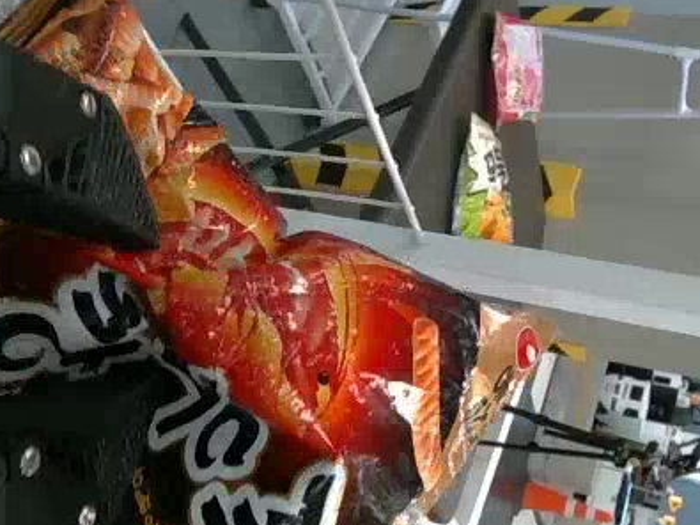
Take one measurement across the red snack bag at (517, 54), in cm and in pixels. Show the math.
Real size ≈ 15.8 cm
Edge pixels: (517, 18), (517, 119)
Size in the image = 119 − 18 = 101 px
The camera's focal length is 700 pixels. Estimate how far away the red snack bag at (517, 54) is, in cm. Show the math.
Depth = focal length × real size ÷ size in the image = 700 × 15.8 ÷ 101 = 109.5 cm
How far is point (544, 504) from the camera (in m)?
5.714
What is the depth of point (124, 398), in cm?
15.2
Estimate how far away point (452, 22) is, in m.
1.017
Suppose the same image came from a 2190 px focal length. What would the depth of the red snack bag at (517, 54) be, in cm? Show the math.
Depth = focal length × real size ÷ size in the image = 2190 × 15.8 ÷ 101 = 342.6 cm
